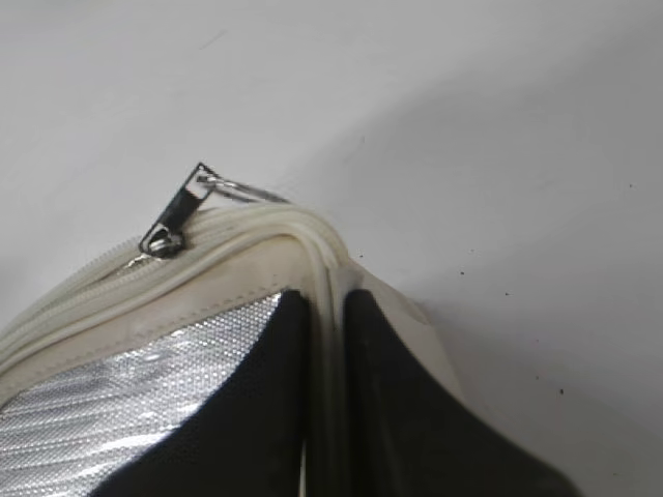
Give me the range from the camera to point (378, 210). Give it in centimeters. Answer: Seen from the camera, point (378, 210) lies at a depth of 21.9 centimetres.
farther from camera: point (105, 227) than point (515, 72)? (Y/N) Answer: Y.
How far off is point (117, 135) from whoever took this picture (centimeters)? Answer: The distance from the camera to point (117, 135) is 31.1 centimetres.
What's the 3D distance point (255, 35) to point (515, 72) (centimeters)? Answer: The straight-line distance between point (255, 35) and point (515, 72) is 14.4 centimetres.
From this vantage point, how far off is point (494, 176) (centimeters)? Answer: Point (494, 176) sits 20.3 centimetres from the camera.
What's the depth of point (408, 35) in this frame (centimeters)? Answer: Along the camera's viewing axis, point (408, 35) is 23.7 centimetres out.
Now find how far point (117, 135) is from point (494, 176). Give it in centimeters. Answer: The straight-line distance between point (494, 176) and point (117, 135) is 22.7 centimetres.
